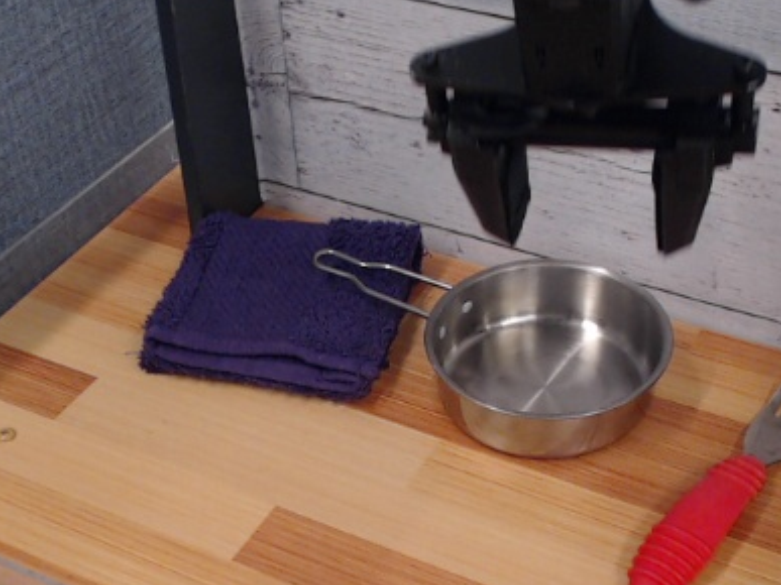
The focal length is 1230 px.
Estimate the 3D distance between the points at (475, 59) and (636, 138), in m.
0.05
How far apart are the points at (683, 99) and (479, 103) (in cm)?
6.2
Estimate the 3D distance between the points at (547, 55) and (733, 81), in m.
0.05
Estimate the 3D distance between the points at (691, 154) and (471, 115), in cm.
6.8
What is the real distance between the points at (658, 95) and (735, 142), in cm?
3.0
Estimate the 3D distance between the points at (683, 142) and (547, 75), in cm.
4.4
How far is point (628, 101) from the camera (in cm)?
34.7
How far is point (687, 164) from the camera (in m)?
0.36
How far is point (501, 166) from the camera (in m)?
0.38
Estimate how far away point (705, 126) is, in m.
0.35
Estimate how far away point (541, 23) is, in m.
0.33
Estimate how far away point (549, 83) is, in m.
0.35
